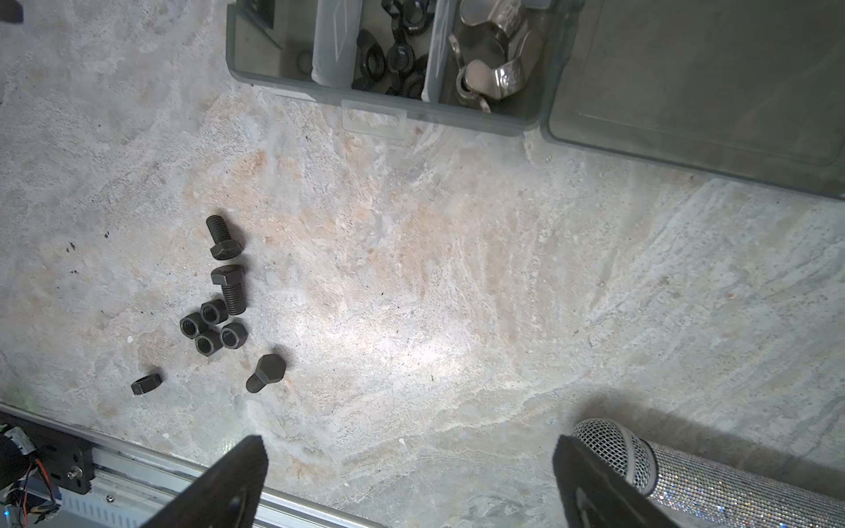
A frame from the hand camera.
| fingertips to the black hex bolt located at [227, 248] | 23.5 cm |
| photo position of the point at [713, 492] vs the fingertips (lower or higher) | lower |
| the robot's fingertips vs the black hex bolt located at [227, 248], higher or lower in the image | lower |
